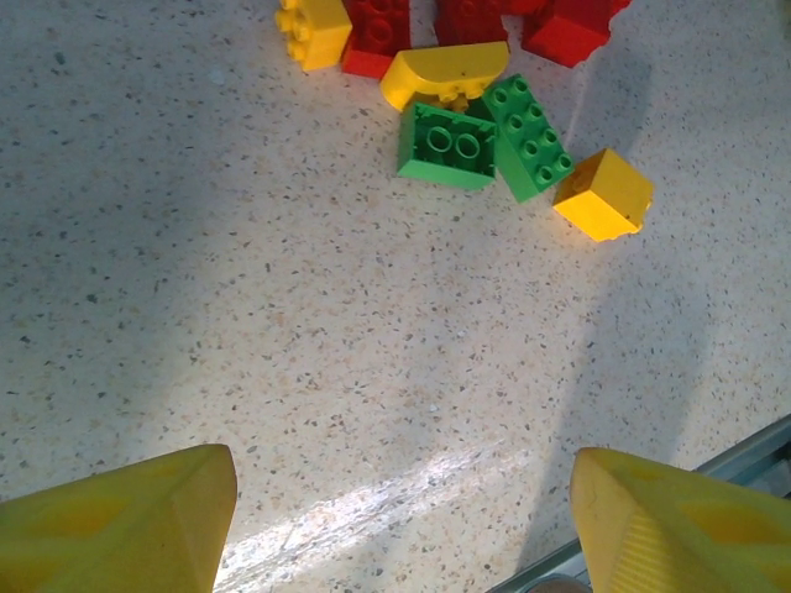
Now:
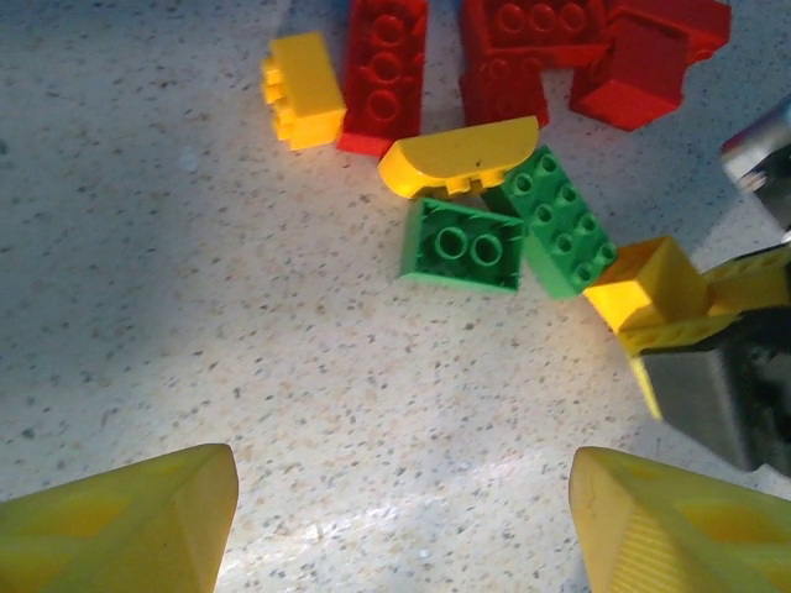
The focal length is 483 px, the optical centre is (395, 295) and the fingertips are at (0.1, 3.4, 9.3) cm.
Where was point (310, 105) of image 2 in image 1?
[325, 18]
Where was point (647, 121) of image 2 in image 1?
[584, 57]
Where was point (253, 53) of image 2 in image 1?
out of view
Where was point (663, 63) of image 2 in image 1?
[593, 5]
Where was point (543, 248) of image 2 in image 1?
[513, 150]
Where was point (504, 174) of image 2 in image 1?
[483, 89]
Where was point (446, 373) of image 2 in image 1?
[440, 256]
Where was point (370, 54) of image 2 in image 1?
out of view
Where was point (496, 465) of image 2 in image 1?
[487, 334]
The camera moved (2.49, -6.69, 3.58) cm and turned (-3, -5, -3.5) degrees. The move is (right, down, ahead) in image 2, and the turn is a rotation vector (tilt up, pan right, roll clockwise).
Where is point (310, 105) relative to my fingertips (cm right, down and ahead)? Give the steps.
In image 1: (325, 18)
Lens distortion: small
Without the rotation = (325, 18) rotated by (3, 5, 3.5) degrees = (384, -17)
Disparity in y = -17 − 105 = -122 px
Pixels from centre = -17 − 295 = -312 px
Depth = (focal length × move down − pixels from centre × move ahead) ÷ disparity = (483 × (-6.69) − (-312) × 3.58) ÷ (-122) = (-3231.27 − (-1116.96)) ÷ (-122) = -2114.31 ÷ (-122) = 17.3 cm
Right of the camera = (x − centre x) × depth ÷ focal length = (310 − 395) × 17.3 ÷ 483 = -3.0 cm
Down from the camera = (y − centre y) × depth ÷ focal length = (105 − 295) × 17.3 ÷ 483 = -6.8 cm
From the fingertips = (right, down, depth) − fingertips = (-3.0, -6.8, 17.3) − (0.1, 3.4, 9.3) = (-3.1, -10.2, 8.0) cm
Would closing now pinch that exact spot? no
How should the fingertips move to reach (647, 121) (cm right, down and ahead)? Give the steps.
In image 1: (584, 57)
Lens distortion: small
Without the rotation = (584, 57) rotated by (3, 5, 3.5) degrees = (657, 28)
Disparity in y = 28 − 121 = -93 px
Pixels from centre = 28 − 295 = -267 px
Depth = (focal length × move down − pixels from centre × move ahead) ÷ disparity = (483 × (-6.69) − (-267) × 3.58) ÷ (-93) = (-3231.27 − (-955.86)) ÷ (-93) = -2275.41 ÷ (-93) = 24.5 cm
Right of the camera ≈ 13.0 cm
Down from the camera ≈ -8.9 cm
From the fingertips = (right, down, depth) − fingertips = (13.0, -8.9, 24.5) − (0.1, 3.4, 9.3) = (12.9, -12.3, 15.2) cm
Would closing now pinch that exact spot? no
